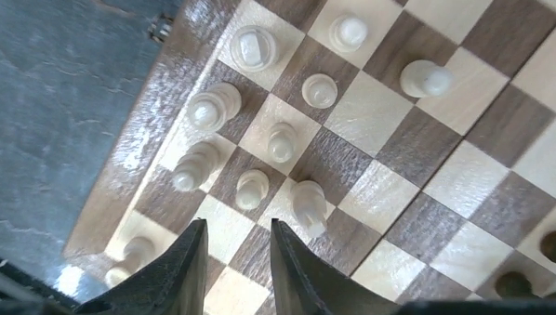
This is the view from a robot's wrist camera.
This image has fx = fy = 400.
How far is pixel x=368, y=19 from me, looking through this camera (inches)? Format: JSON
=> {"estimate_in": 7.3}
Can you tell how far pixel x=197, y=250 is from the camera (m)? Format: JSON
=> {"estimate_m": 0.110}
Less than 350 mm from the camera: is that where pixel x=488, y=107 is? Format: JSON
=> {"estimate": true}
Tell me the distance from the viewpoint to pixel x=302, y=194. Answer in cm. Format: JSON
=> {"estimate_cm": 19.3}
